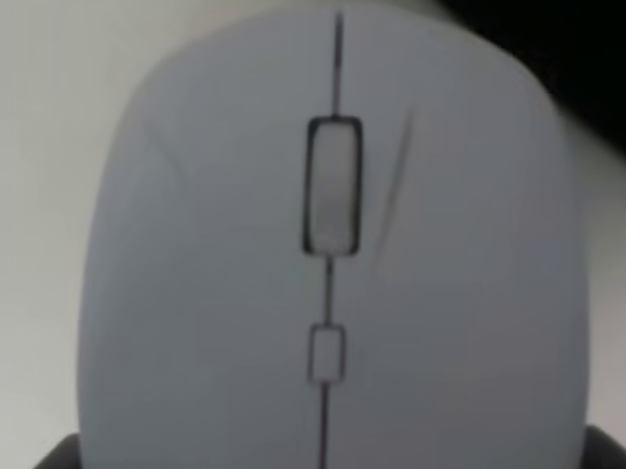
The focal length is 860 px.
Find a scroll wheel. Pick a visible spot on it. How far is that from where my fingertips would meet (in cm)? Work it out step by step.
Where the fingertips would meet: pixel (317, 467), depth ~ 12.4 cm
Scroll wheel: pixel (334, 142), depth ~ 10.0 cm
Ahead = object depth - fingertip depth = 10.0 - 12.4 = -2.4 cm
Right of the fingertips ~ 0.1 cm
Down from the fingertips ~ -4.3 cm
Total distance = sqrt(ahead**2 + right**2 + down**2) = sqrt((-2.4)**2 + 0.1**2 + (-4.3)**2) = 4.9 cm
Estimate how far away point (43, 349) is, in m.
0.166
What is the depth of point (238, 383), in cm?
9.7
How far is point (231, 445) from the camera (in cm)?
9.7
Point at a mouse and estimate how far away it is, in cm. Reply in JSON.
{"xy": [334, 329], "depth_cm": 9.7}
